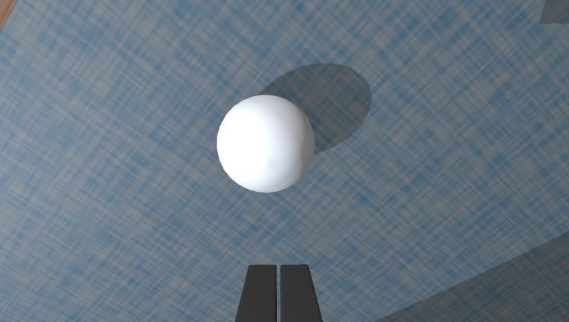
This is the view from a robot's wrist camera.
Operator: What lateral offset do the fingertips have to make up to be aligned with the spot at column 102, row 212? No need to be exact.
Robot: Left 15 centimeters
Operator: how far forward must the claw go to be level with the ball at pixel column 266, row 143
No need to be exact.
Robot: Approx. 12 centimeters
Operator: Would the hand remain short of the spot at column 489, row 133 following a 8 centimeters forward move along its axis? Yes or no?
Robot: Yes
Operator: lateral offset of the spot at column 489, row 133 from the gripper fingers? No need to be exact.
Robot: Right 17 centimeters
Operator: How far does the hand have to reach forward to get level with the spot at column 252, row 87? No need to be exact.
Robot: Approx. 18 centimeters
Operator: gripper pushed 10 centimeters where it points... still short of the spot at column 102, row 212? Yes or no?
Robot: Yes
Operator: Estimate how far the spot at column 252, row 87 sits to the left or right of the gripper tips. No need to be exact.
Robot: Left 2 centimeters
